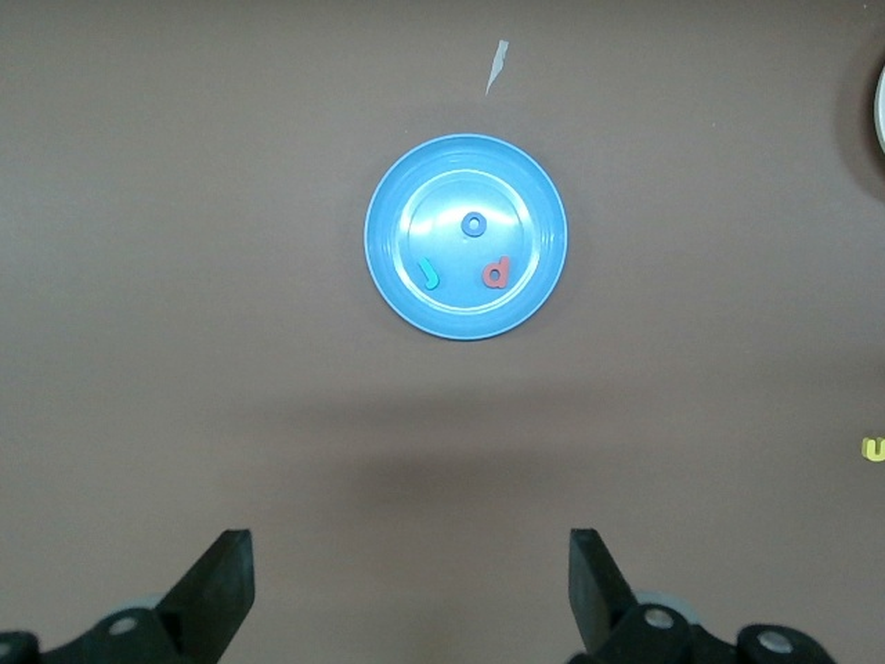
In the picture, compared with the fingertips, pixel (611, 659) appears lower.
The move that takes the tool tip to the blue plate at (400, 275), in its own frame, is 0.037 m to the left, 0.091 m up and 0.383 m forward.
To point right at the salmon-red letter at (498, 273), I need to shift 0.062 m to the right and 0.094 m up.
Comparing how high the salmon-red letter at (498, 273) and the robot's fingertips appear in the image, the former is higher.
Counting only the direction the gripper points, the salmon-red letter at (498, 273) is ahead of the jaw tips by 0.387 m.
